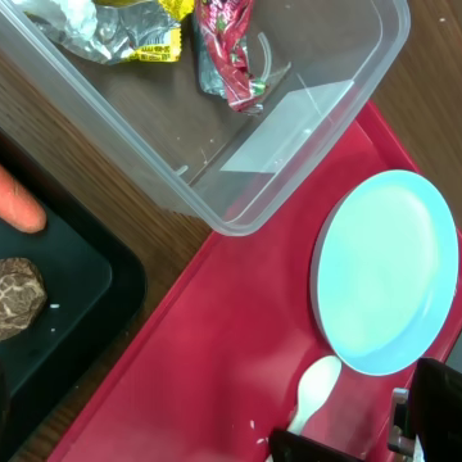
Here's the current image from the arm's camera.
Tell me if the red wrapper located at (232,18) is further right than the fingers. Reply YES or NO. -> YES
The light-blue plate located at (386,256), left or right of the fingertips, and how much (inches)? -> 6.5 right
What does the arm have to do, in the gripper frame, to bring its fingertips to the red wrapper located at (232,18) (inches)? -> 0.5 right, 3.1 up and 9.8 forward
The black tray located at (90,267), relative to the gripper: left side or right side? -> left
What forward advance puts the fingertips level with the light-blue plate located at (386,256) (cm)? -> 27.3
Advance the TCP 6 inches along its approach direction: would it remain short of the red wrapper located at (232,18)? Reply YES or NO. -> YES
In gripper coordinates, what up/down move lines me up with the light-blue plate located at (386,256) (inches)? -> 4.8 down
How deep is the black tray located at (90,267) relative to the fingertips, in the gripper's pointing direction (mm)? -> 158
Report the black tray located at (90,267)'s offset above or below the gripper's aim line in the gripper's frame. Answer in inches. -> 2.6 down
